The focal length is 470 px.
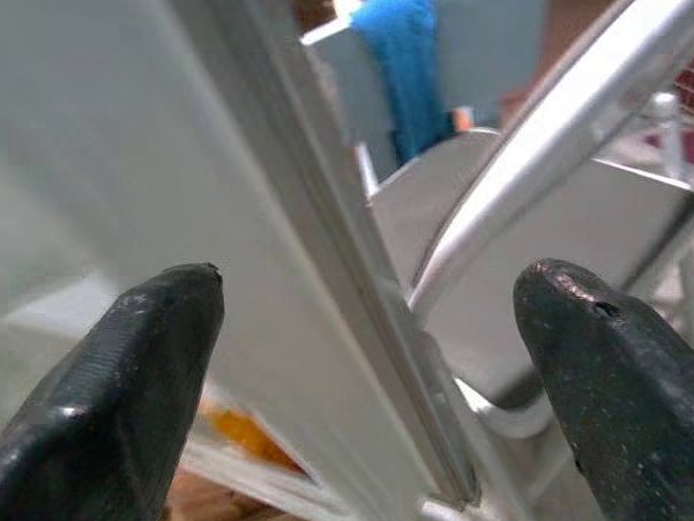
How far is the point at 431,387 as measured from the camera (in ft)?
1.14

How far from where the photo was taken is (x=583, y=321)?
76 millimetres

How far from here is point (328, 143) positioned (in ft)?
0.64

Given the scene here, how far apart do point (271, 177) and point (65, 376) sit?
0.464ft

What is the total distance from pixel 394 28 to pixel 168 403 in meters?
0.70

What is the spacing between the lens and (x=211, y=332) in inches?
3.81

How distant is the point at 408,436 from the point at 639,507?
0.34m

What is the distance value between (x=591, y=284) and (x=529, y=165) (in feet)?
0.40

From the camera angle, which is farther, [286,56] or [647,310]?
[286,56]

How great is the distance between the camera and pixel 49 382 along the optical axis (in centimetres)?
6.1

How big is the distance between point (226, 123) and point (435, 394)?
0.27 meters

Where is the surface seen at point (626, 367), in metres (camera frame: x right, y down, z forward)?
(0.039, 0.015, 0.066)

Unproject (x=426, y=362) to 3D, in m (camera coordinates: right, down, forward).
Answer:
(0.056, 0.071, 0.330)

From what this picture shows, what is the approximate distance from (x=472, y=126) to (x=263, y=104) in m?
0.73

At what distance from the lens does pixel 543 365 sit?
0.300 feet

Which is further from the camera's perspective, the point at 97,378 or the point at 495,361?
the point at 495,361

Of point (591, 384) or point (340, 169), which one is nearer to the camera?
point (591, 384)

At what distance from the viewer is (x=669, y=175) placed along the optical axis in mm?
592

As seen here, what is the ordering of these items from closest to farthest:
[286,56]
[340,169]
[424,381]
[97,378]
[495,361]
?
1. [97,378]
2. [286,56]
3. [340,169]
4. [424,381]
5. [495,361]

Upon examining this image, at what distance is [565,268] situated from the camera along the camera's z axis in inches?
3.53

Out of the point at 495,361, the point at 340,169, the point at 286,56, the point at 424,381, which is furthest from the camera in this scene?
the point at 495,361

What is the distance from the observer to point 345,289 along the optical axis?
0.24 metres

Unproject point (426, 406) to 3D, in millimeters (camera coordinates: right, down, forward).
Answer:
(60, 110, 355)
